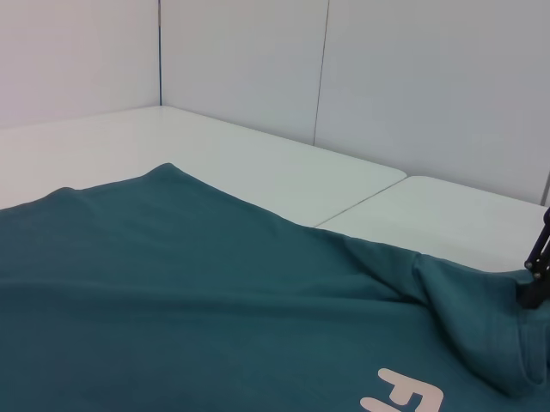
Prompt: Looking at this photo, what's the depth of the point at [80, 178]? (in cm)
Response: Around 71.0 centimetres.

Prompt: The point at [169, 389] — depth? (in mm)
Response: It's roughly 355 millimetres from the lens.

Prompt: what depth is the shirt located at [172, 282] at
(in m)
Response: Close to 0.477 metres.

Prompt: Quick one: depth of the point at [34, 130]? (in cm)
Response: I'd estimate 89.6 centimetres.

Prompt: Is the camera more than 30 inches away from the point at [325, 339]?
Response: No

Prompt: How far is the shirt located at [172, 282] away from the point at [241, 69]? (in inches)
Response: Somewhere around 24.7 inches.

